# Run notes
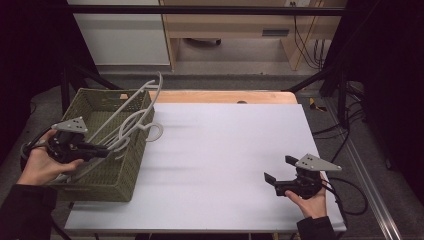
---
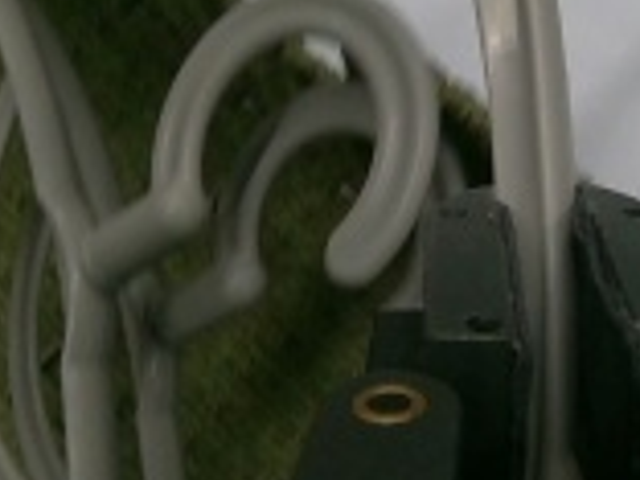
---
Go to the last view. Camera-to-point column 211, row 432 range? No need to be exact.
27 cm
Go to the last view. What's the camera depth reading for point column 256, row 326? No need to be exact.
27 cm
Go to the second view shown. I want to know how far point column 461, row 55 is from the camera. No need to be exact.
30 cm
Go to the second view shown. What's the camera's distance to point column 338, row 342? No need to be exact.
27 cm
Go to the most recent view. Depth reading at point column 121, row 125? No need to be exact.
30 cm
